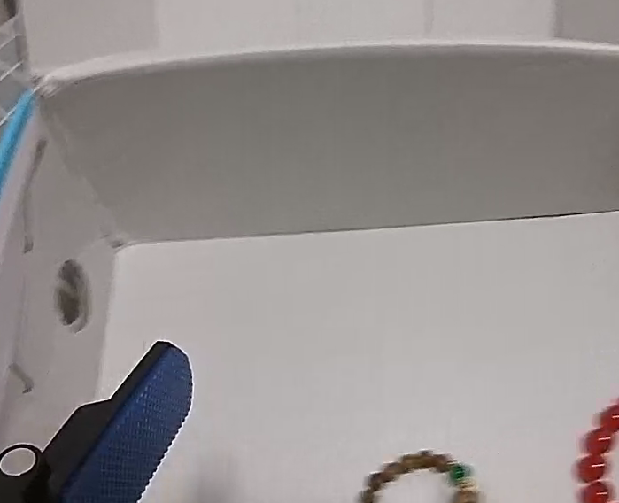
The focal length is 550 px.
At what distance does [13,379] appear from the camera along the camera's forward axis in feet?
0.608

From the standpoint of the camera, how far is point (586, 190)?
0.916 feet

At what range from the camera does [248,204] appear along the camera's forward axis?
28.2cm

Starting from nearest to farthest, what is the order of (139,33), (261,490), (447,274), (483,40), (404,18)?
(483,40)
(261,490)
(447,274)
(139,33)
(404,18)

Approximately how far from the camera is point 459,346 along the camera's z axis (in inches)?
10.21

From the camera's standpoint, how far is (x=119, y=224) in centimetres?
29.2

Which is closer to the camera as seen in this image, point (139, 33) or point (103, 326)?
point (103, 326)

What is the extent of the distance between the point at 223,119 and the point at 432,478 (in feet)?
0.602

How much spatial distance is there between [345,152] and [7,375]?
7.02 inches

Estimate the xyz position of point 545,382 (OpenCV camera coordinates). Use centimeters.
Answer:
(11.2, 6.6, 24.4)

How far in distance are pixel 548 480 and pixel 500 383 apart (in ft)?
0.177

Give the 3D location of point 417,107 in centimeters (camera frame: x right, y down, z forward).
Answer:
(4.7, -6.3, 23.1)

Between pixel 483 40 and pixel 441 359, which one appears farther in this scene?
pixel 441 359

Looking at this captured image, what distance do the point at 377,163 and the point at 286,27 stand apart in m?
0.210

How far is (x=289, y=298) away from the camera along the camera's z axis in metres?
0.283

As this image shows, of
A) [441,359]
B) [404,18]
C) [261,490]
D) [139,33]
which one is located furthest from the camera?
[404,18]

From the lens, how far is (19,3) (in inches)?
7.86

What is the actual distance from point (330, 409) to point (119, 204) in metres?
0.150

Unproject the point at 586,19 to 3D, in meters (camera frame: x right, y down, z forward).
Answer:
(0.209, -0.178, 0.352)

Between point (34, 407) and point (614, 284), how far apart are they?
294 mm

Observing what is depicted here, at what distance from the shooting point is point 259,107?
0.230m

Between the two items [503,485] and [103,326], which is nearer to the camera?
[503,485]

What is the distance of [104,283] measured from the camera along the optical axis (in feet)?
0.930
